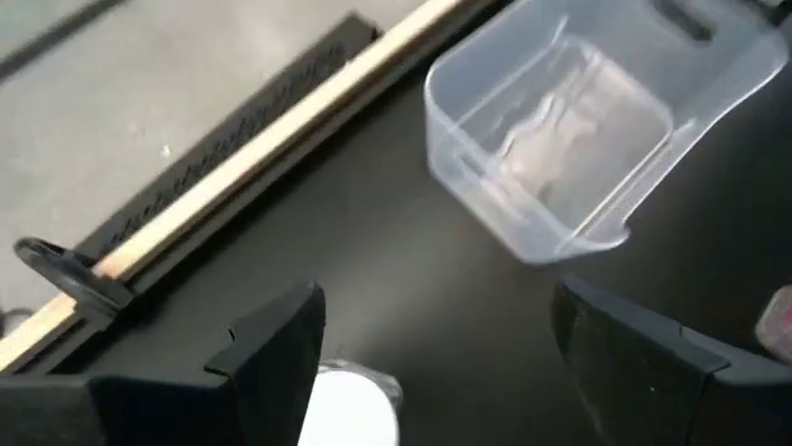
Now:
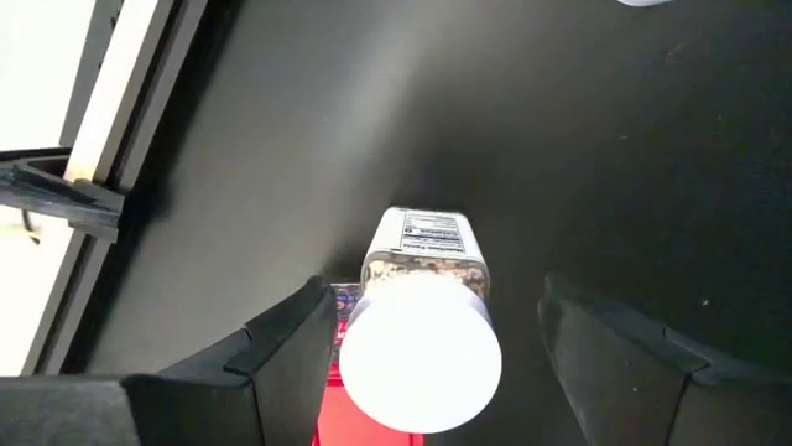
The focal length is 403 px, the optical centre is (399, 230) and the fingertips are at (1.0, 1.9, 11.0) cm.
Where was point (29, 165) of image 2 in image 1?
[73, 254]
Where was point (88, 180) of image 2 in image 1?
[112, 277]
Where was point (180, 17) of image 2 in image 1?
[235, 199]
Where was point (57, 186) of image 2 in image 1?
[84, 275]
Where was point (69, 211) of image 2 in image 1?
[84, 292]
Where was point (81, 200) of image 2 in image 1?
[97, 289]
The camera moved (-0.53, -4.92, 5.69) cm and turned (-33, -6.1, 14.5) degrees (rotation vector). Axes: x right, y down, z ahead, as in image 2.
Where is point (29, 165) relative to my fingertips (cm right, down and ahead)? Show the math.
Same point in image 1: (73, 254)
Lens distortion: small
Without the rotation = (73, 254) rotated by (33, 6.1, -14.5) degrees = (104, 95)
Parallax in x = 104 - 29 = 75 px
Pixels from centre = 104 - 399 = -295 px
Depth = (focal length · move right - pixels from centre · move ahead) / parallax = (403 · (-0.53) - (-295) · 5.69) / 75 = (-213.59 - (-1678.55)) / 75 = 1464.96 / 75 = 19.5 cm
Right of the camera ≈ -18.2 cm
Down from the camera ≈ -3.2 cm
Offset = (right, down, depth) - fingertips = (-18.2, -3.2, 19.5) - (1.0, 1.9, 11.0) = (-19.2, -5.1, 8.5) cm
Between the fingers? no
